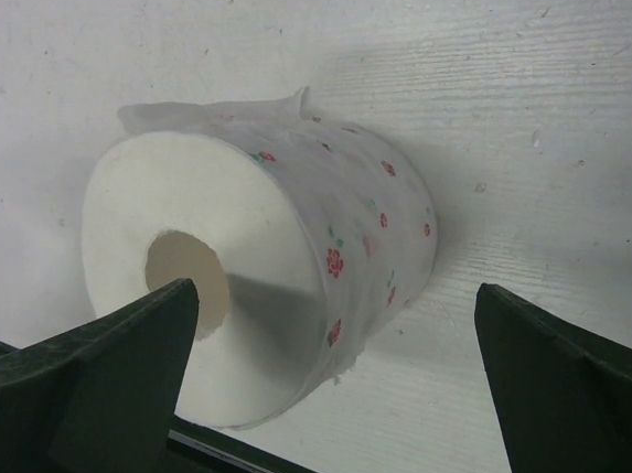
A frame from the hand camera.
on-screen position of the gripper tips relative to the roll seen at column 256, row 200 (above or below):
below
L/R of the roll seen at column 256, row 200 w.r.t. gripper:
left
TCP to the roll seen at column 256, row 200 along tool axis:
16 mm
